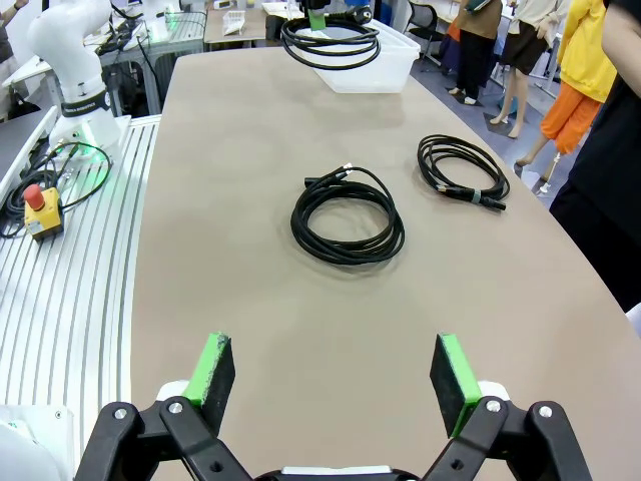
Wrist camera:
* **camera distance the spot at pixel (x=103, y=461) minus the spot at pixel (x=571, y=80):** -160.5 cm
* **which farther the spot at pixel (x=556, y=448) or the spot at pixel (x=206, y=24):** the spot at pixel (x=206, y=24)
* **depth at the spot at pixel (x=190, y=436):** 7.7 cm
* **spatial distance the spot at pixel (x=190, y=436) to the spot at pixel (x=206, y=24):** 229.7 cm
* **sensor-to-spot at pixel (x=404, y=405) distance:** 29.1 cm
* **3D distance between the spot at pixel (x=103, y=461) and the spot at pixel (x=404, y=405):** 27.3 cm
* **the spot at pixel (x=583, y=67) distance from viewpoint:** 154.8 cm
